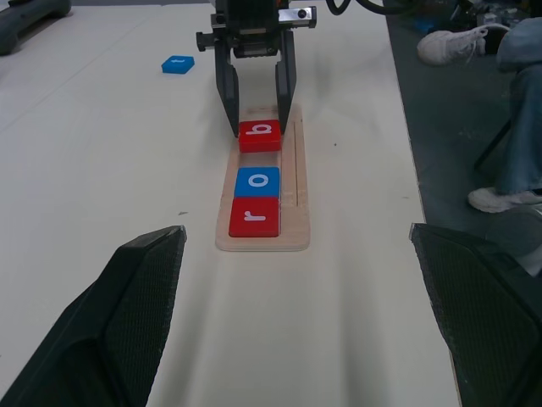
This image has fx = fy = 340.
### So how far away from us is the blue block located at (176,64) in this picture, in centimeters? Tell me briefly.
Close to 39.1 centimeters.

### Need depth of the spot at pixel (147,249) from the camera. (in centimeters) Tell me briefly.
That's 7.8 centimeters.

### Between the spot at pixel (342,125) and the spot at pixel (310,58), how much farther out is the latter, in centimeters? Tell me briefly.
Roughly 10.1 centimeters.

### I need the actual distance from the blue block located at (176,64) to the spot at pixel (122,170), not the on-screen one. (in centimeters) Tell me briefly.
18.4 centimeters or so.

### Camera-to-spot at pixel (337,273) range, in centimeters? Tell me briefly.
It's about 19.3 centimeters away.

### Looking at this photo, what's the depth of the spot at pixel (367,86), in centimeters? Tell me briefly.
It's about 33.9 centimeters away.

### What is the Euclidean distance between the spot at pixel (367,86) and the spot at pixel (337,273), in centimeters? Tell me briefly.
It's about 22.5 centimeters.

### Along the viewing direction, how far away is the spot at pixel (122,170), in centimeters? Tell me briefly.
About 27.0 centimeters from the camera.

